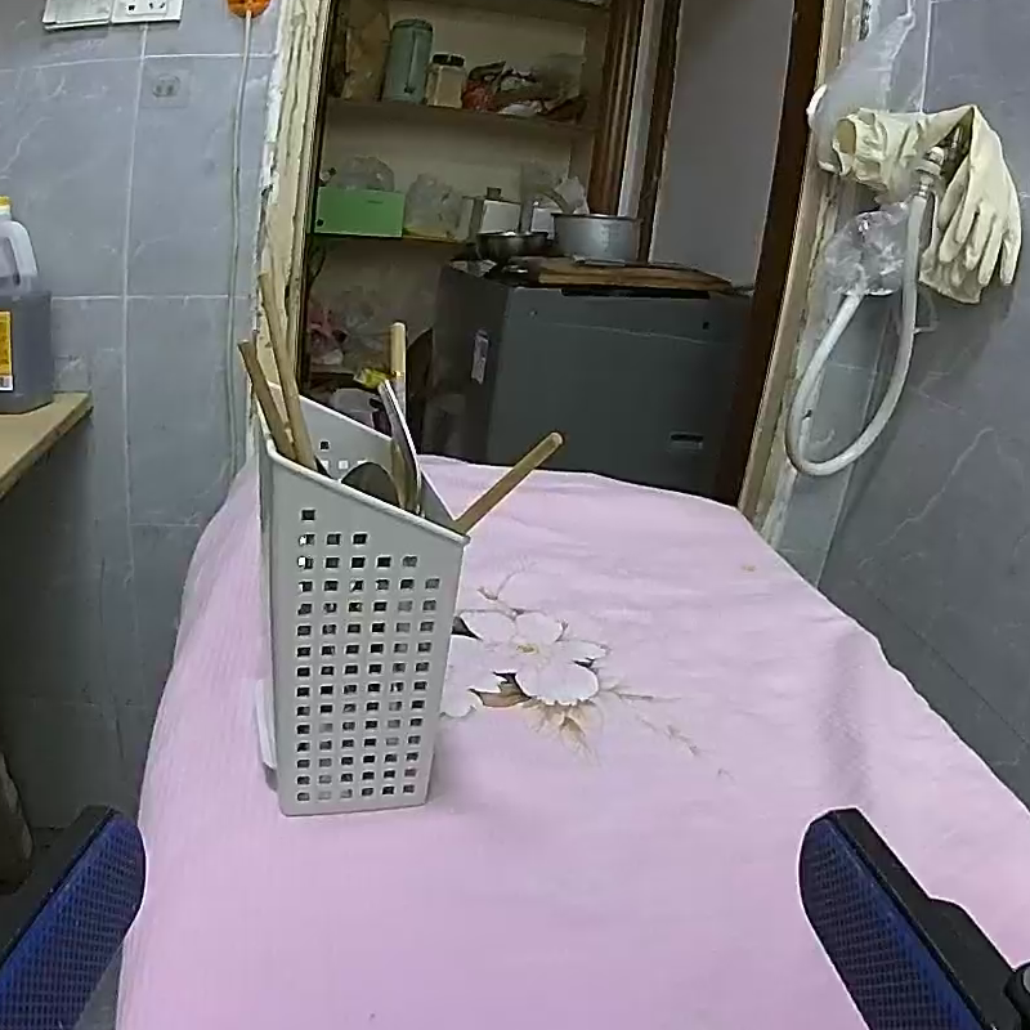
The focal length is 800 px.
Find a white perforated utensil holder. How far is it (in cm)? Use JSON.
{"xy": [359, 578], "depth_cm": 29.0}
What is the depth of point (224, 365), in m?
0.898
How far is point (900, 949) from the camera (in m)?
0.077
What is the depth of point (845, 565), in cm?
109.8
